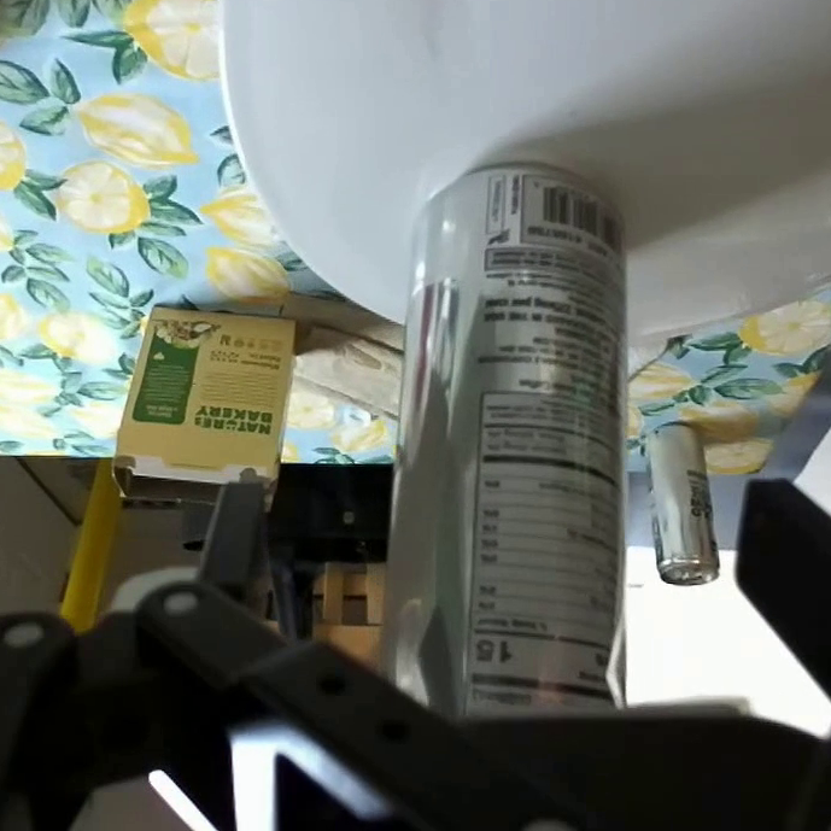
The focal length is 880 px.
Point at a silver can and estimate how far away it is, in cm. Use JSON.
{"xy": [504, 591], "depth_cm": 16.9}
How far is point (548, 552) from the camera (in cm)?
17.2
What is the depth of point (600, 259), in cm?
21.1
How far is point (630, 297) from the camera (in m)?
0.27
